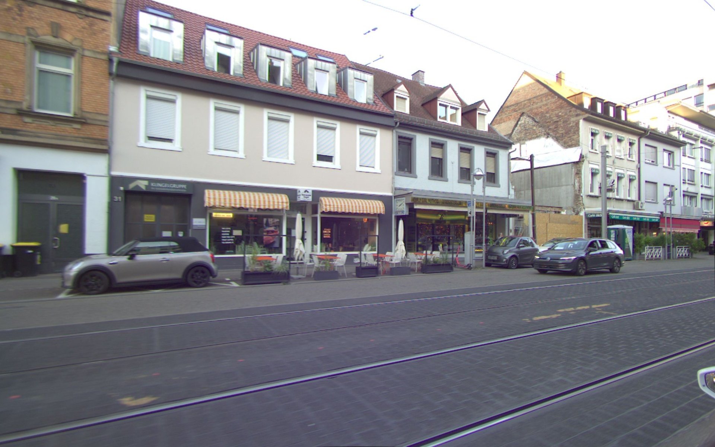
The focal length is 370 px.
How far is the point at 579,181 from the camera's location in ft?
93.1

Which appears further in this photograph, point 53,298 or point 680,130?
point 680,130

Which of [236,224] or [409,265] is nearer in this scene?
[409,265]

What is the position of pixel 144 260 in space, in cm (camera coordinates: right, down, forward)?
(-587, 89, 997)

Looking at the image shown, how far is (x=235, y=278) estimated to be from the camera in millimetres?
12339

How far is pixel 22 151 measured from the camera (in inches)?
470

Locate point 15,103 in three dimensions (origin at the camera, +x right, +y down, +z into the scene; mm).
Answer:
(-11156, -3809, 11849)

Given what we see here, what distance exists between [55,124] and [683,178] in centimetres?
5232

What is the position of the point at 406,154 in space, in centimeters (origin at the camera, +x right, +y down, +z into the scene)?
(275, -414, 2192)

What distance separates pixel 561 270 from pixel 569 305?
8.90 m

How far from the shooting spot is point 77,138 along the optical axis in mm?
12624

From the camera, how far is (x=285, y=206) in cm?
1587

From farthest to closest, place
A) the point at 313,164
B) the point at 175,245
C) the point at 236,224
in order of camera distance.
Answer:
1. the point at 236,224
2. the point at 313,164
3. the point at 175,245

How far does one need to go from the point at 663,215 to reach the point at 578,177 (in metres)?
10.9

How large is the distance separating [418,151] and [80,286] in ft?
52.6

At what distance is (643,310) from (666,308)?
0.79 m

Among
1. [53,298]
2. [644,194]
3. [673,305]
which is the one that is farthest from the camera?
[644,194]

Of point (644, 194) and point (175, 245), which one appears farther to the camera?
point (644, 194)

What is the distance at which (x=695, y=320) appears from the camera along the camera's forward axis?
19.7ft

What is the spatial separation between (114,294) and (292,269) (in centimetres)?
632

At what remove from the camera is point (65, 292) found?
31.3 feet

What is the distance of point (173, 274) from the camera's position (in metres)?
10.4

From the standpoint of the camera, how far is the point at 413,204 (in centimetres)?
1802
